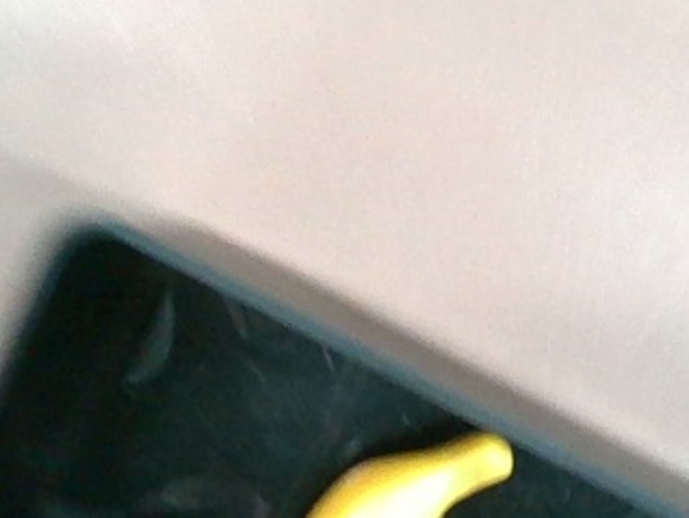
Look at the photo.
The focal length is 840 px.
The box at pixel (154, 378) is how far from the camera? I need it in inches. approximately 12.4 inches
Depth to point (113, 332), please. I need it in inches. approximately 12.3 inches
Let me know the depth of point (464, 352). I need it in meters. approximately 0.309 meters
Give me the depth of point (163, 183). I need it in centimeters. approximately 30.6 centimeters
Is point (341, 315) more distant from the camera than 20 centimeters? yes
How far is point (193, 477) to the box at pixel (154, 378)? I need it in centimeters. approximately 4.1 centimeters
